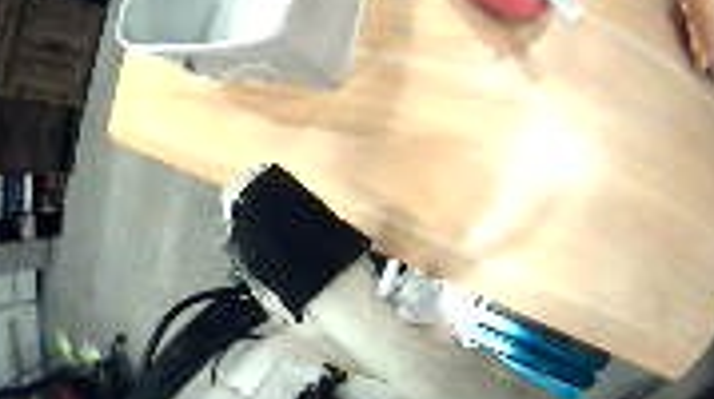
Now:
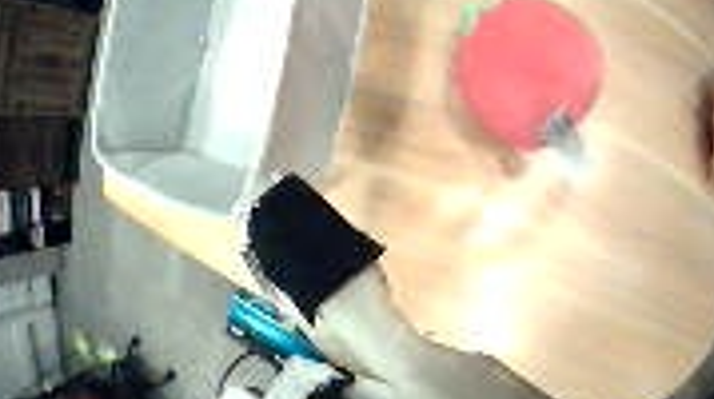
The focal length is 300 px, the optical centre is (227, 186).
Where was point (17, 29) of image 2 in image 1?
[25, 14]
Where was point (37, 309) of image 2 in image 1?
[21, 305]
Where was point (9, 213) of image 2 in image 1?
[1, 199]
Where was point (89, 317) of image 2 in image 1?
[74, 315]
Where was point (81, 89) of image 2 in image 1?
[83, 79]
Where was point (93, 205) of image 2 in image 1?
[86, 195]
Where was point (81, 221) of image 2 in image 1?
[73, 212]
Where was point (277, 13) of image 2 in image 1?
out of view
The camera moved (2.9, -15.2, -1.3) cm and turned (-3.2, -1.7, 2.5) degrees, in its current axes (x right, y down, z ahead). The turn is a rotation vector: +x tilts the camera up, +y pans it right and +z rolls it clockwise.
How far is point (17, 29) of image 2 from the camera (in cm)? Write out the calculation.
Same point in image 1: (25, 14)
Lens distortion: too large to triangulate
Estimated depth: about 158.4 cm
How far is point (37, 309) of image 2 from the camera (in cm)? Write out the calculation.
Same point in image 1: (21, 305)
Lens distortion: too large to triangulate
Estimated depth: about 282.8 cm
